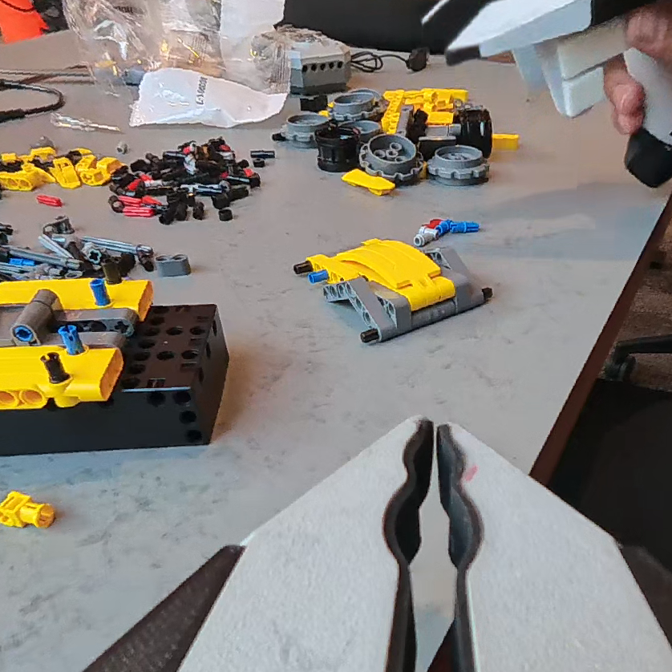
i need the depth for the spot at (551, 212)
Use mm.
393 millimeters.

depth of the spot at (497, 597)
Use mm.
79 millimeters.

Is the spot at (326, 46) or the spot at (161, 287) the nearer one?
The spot at (161, 287).

How far is the spot at (183, 41) to the spot at (551, 212)? Use mm.
374 millimeters.

how about the spot at (193, 592), is it farther than 100 millimeters from the camera
No.

Would you say the spot at (581, 593) is behind the spot at (183, 41), depth-wise, from the camera's view?
No.

